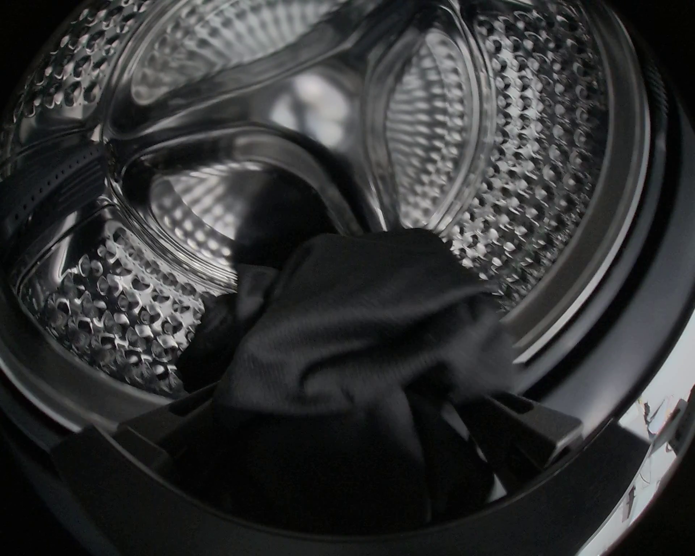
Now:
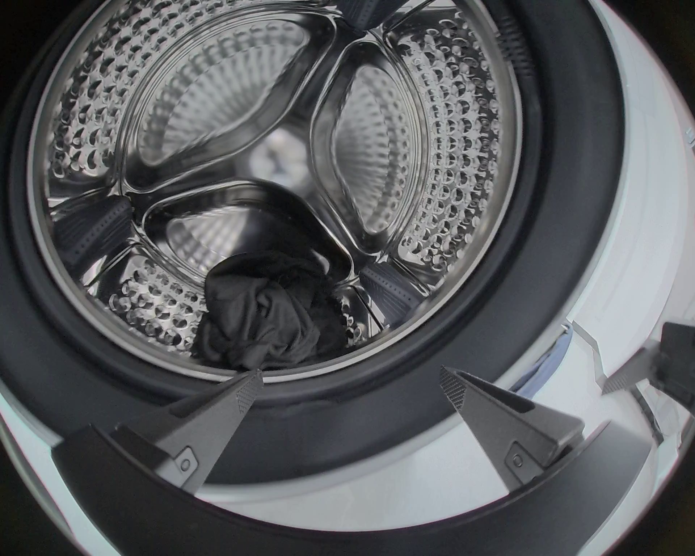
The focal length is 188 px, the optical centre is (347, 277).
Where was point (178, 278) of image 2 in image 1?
[157, 255]
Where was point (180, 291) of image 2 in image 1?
[160, 271]
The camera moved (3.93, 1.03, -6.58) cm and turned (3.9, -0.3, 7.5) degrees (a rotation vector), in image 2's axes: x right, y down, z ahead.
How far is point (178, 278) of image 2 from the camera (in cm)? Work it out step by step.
Same point in image 1: (157, 255)
Lens distortion: too large to triangulate
Estimated depth ≈ 23.3 cm
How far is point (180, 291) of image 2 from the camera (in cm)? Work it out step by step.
Same point in image 1: (160, 271)
Lens distortion: too large to triangulate
Estimated depth ≈ 22.7 cm
